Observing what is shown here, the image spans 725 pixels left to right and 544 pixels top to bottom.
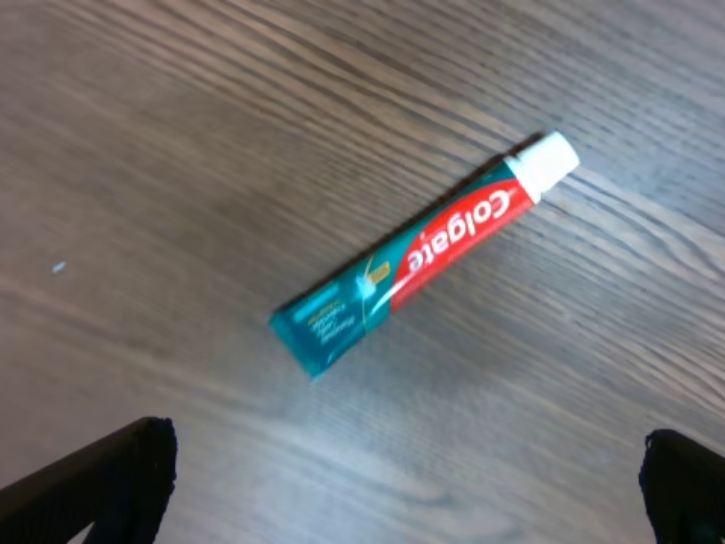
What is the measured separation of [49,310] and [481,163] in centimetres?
21.4

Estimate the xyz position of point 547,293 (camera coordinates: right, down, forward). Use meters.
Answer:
(0.079, 0.009, 0.203)

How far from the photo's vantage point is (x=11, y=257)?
0.805 feet

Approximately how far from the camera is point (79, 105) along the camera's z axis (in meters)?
0.224

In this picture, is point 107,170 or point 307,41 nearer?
point 307,41

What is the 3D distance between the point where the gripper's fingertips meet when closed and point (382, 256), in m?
0.111

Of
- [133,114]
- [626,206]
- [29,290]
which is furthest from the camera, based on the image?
[29,290]

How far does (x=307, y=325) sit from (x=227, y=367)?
5.0 centimetres

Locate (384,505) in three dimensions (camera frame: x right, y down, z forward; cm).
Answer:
(1.1, 11.4, 23.8)

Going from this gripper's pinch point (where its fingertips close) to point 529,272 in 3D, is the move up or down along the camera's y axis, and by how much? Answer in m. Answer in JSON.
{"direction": "up", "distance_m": 0.034}

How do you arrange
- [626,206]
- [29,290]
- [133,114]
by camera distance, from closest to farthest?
[626,206] → [133,114] → [29,290]

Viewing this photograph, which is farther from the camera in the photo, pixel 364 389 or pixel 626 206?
pixel 364 389

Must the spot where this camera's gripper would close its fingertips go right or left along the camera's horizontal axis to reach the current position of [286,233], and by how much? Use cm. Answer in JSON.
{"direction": "left", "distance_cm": 4.0}

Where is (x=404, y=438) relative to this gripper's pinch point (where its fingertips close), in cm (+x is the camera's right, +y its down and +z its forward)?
(1.2, 4.4, 13.4)

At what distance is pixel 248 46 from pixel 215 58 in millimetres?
15

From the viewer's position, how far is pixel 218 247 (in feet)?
0.740

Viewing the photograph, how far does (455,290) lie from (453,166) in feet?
0.172

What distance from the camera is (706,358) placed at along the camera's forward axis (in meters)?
0.197

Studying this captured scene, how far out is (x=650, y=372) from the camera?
202mm

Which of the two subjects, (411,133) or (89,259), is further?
(89,259)

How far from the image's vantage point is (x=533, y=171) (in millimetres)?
176

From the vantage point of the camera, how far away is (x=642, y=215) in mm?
190

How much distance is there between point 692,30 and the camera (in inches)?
6.84

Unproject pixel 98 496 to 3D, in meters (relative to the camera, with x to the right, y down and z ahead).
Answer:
(-0.040, 0.034, 0.077)

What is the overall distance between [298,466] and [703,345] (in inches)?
7.59

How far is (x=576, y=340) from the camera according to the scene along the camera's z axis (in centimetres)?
20.5

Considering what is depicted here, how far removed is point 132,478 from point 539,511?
0.662 feet
